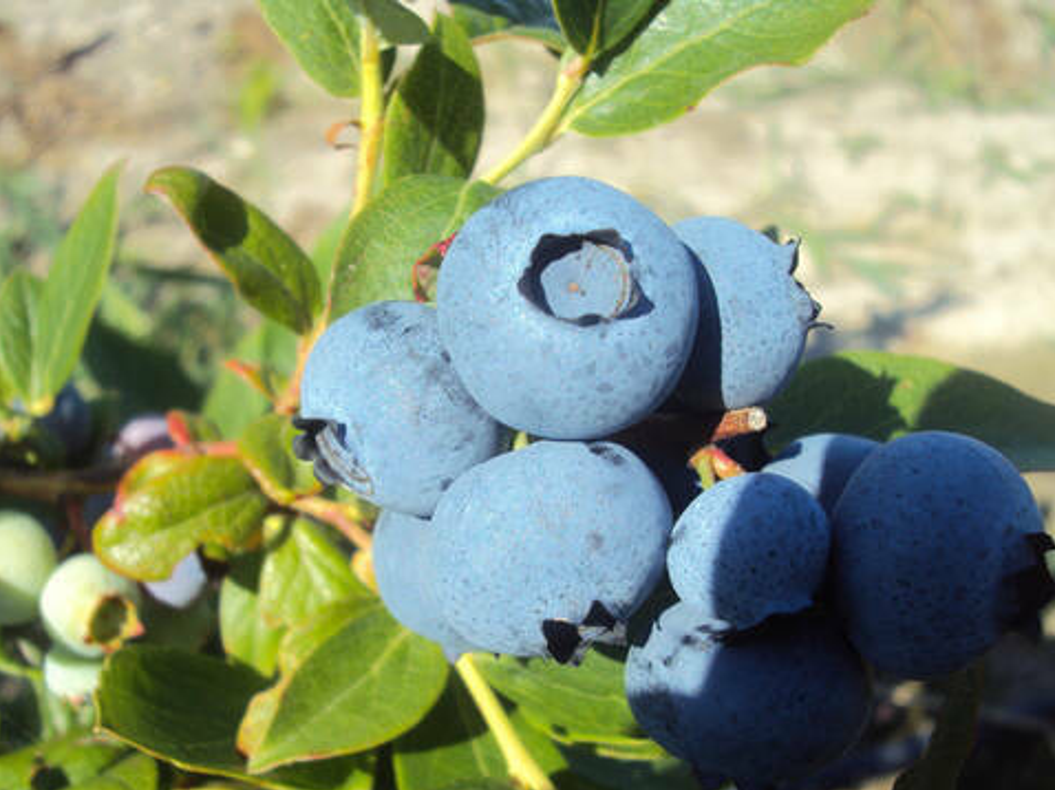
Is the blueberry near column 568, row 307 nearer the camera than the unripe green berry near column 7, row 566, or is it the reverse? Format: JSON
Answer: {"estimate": "blueberry"}
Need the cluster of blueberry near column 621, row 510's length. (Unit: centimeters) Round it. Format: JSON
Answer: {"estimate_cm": 4}
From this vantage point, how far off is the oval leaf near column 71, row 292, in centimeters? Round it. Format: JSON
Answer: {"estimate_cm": 14}
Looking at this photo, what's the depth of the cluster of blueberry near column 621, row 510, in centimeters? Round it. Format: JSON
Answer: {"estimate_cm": 9}
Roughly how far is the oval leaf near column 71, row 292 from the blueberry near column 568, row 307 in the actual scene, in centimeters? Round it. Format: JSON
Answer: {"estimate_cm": 7}
